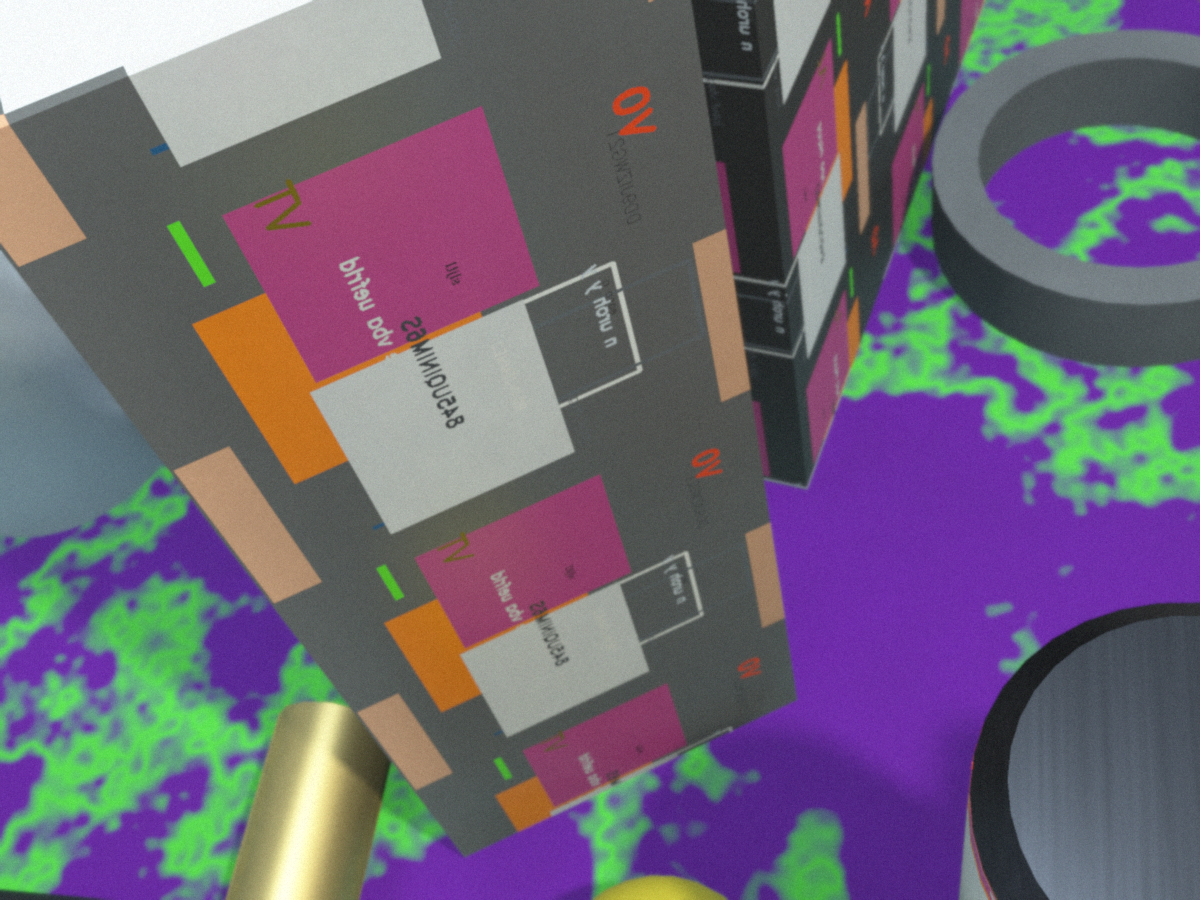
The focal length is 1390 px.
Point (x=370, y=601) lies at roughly 22.1 centimeters from the camera.
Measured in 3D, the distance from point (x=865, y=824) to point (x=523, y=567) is 11.0 centimeters.
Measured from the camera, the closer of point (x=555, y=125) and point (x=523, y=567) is point (x=555, y=125).
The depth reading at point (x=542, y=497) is 21.8 centimeters.
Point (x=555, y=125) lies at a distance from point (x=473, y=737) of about 13.9 centimeters.
